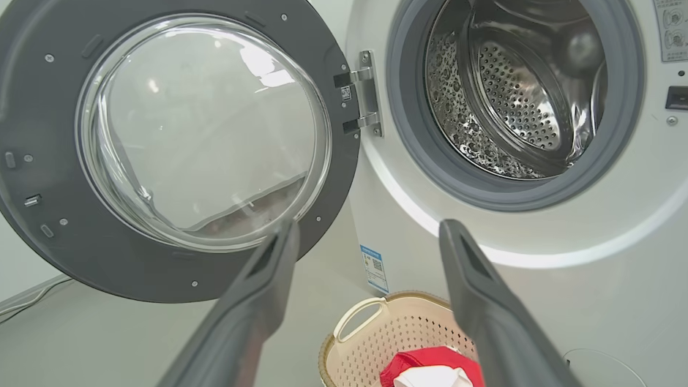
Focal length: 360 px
1. Which of pixel [27, 233] or the hinge at [365, 91] is the shorter distance from the camera?
pixel [27, 233]
2. Which of pixel [6, 101] or pixel [461, 262] is the shorter distance from the camera?
pixel [461, 262]
3. Which of pixel [575, 295] or pixel [316, 21] is the shorter distance from the camera?
pixel [575, 295]
4. Estimate the camera's range to pixel [274, 5]. (in cm) Leave out the unit.
47.0
5. Say the depth of pixel [162, 94]. (in cm) Leave out the unit.
41.6
